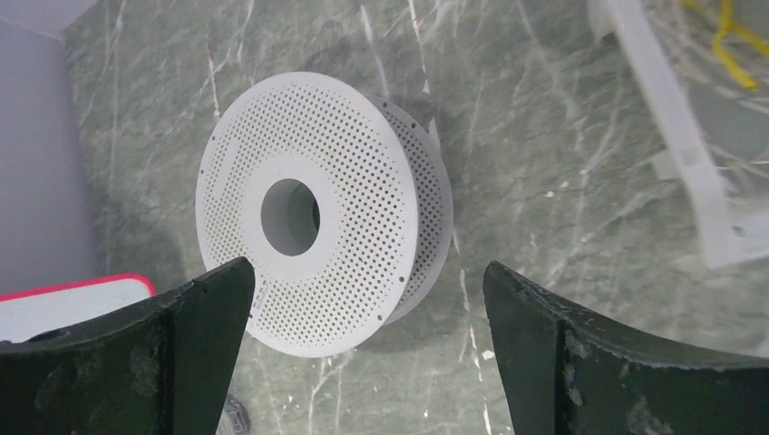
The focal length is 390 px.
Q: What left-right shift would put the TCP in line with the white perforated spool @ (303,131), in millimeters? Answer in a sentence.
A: The horizontal offset in the image from the tool tip to the white perforated spool @ (303,131) is 49 millimeters left.
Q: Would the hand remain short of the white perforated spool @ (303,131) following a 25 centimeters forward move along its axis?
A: no
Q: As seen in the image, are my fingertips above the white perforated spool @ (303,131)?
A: No.
